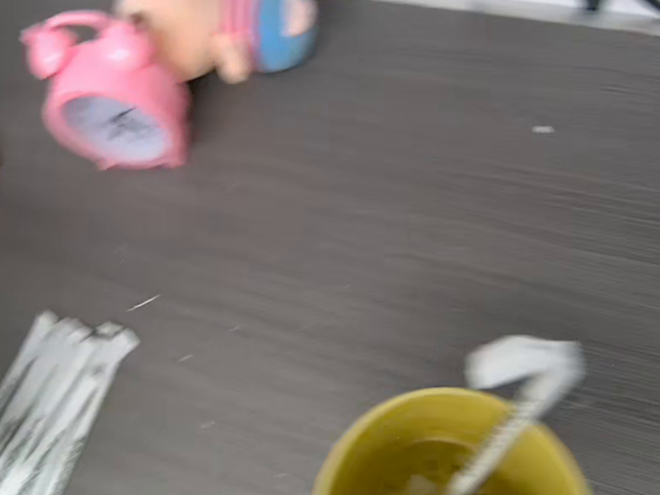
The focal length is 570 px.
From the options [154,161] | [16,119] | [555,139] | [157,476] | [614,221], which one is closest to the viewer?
[157,476]

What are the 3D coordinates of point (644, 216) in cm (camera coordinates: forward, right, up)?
(43.5, 23.8, 2.1)

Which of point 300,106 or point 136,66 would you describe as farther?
point 300,106

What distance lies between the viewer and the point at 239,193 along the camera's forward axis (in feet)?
1.629

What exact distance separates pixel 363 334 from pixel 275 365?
7.1 cm

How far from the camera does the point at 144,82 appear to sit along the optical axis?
17.07 inches

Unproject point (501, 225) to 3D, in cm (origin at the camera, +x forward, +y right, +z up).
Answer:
(44.8, 13.4, 1.5)

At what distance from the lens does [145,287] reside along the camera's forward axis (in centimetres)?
47.2

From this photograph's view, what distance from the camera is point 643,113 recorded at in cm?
47.1

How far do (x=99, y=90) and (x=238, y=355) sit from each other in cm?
21.2

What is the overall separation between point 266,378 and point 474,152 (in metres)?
0.243

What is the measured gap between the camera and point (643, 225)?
43.2cm

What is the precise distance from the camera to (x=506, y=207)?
0.455m

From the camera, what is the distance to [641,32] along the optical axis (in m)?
0.504

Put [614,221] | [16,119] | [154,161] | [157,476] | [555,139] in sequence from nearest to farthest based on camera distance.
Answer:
[157,476]
[614,221]
[555,139]
[154,161]
[16,119]

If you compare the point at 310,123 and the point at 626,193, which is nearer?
the point at 626,193

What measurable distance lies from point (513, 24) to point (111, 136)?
36.7 cm

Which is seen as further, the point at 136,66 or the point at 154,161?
the point at 154,161

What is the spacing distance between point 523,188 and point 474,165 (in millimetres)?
43

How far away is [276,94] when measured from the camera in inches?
21.05

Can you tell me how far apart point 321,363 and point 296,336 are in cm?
2.8

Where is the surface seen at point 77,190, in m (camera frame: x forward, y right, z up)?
(0.525, -0.233, 0.048)

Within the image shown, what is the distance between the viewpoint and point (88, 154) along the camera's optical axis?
0.540m
